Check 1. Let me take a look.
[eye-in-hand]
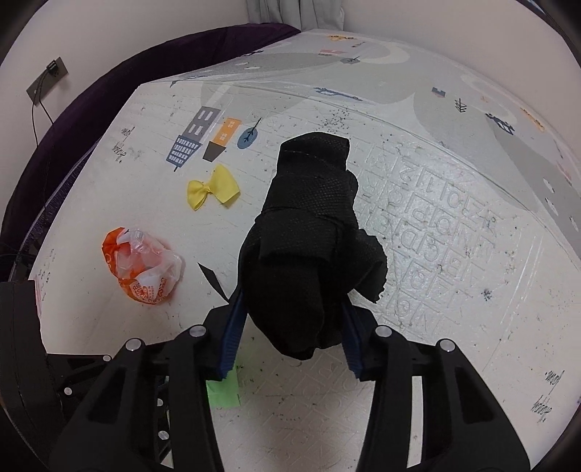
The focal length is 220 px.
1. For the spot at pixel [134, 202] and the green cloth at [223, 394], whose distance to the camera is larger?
the spot at pixel [134, 202]
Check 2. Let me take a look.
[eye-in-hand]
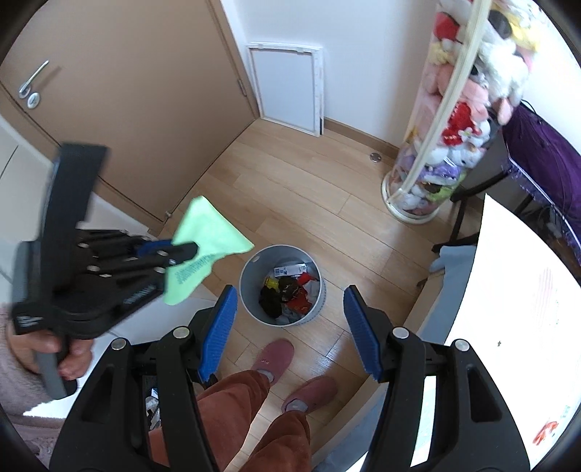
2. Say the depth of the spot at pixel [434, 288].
approx. 52.0 centimetres
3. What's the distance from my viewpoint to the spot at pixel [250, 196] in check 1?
approx. 23.4 centimetres
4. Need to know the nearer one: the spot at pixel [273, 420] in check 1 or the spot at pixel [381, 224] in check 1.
the spot at pixel [273, 420] in check 1
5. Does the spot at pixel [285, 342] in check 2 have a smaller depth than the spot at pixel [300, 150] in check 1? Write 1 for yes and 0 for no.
0
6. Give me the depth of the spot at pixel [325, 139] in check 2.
approx. 105.4 centimetres
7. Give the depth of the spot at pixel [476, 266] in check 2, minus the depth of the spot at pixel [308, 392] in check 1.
14.8 centimetres
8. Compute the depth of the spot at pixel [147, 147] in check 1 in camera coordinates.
approx. 32.6 centimetres
